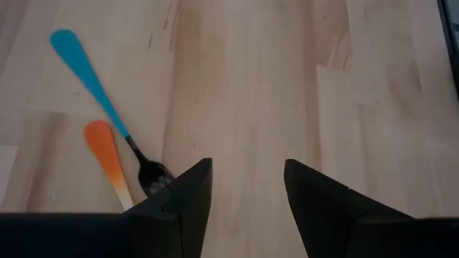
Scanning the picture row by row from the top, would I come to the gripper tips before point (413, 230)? Yes.
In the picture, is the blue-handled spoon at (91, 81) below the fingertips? No.
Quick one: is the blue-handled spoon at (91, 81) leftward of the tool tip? Yes.
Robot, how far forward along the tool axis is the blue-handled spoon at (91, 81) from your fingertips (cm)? 7.5cm.
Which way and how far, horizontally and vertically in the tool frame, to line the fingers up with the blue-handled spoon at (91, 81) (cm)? Left 11.3cm, then up 3.2cm.
